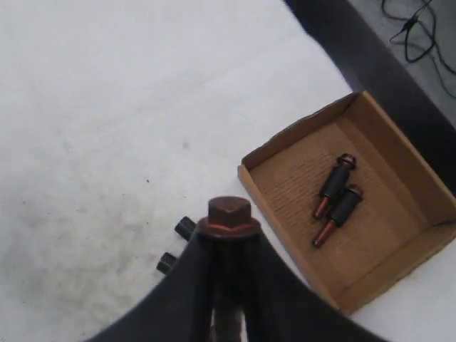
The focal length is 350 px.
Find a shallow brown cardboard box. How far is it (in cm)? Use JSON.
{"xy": [402, 222], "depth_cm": 35.8}
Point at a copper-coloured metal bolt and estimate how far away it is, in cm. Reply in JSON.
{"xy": [229, 220], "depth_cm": 10.5}
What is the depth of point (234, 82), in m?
0.395
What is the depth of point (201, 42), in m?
0.407
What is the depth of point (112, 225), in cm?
34.6
